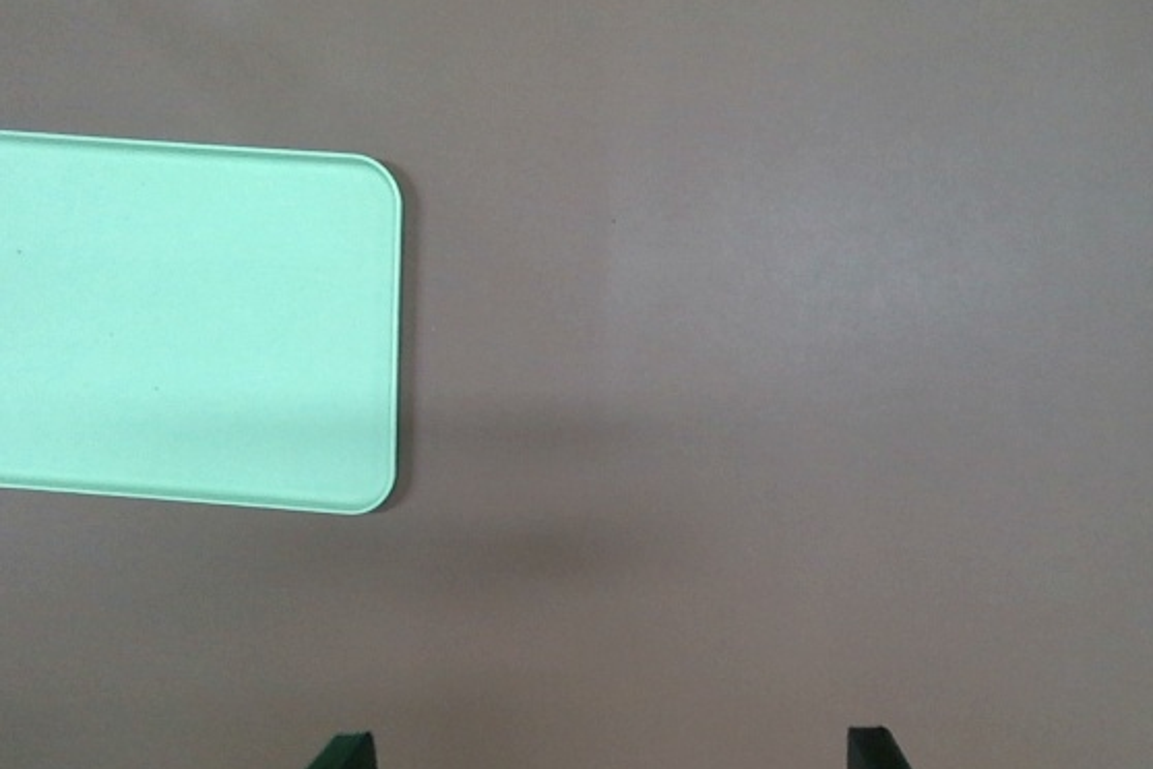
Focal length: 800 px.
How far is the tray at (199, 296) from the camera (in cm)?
60.5
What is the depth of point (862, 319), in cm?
58.4
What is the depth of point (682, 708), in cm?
63.5
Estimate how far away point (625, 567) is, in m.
0.62
